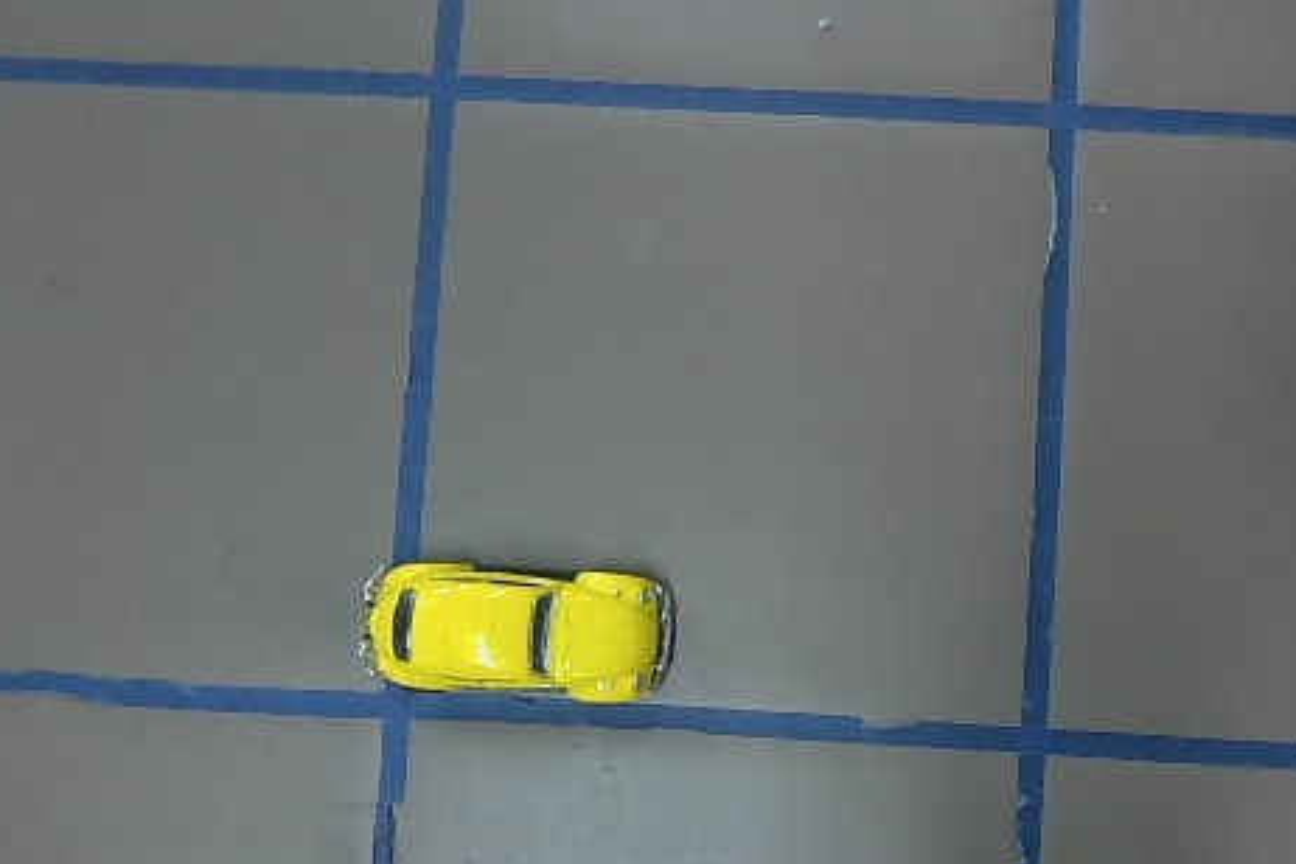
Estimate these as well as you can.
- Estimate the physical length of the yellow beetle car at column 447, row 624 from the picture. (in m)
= 0.112
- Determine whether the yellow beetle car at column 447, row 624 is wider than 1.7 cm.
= yes
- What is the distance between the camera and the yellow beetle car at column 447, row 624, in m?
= 0.459
